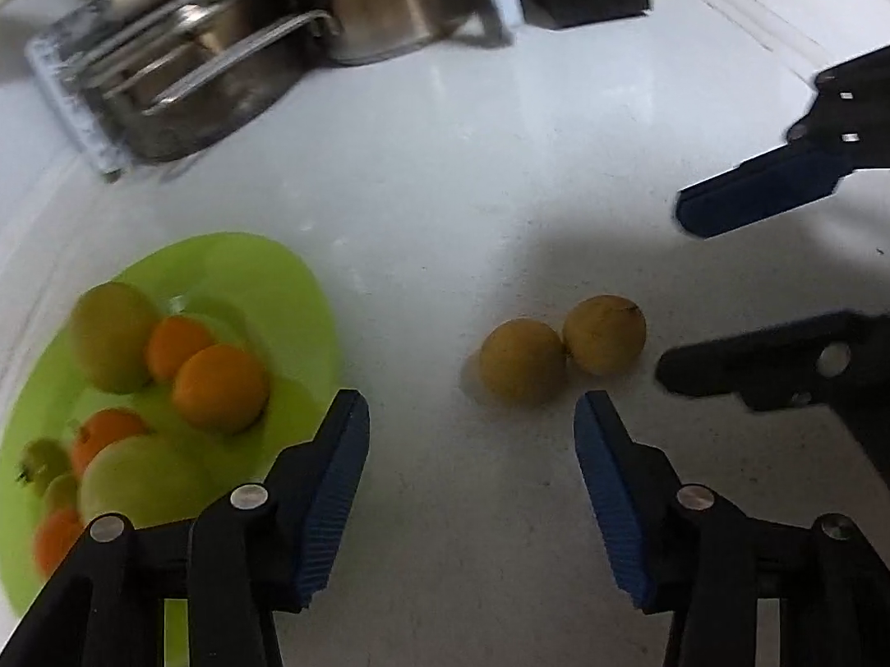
estimated depth of the round tan fruit at column 606, row 328:
147 millimetres
real distance the green plate at column 260, row 298 to the round tan fruit at column 606, row 328:
145 millimetres
the round tan fruit at column 606, row 328 grip opening:
26 millimetres
the green plate at column 260, row 298 camera range:
206 millimetres
